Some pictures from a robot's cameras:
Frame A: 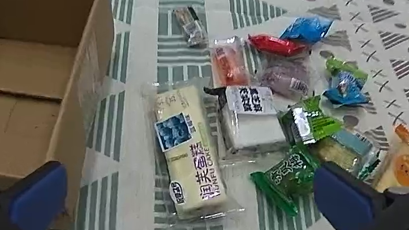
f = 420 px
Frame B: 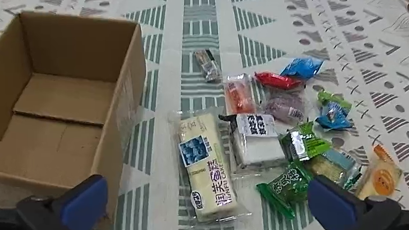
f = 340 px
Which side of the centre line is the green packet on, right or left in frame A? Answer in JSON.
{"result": "right"}
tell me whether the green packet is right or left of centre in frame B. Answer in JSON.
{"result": "right"}
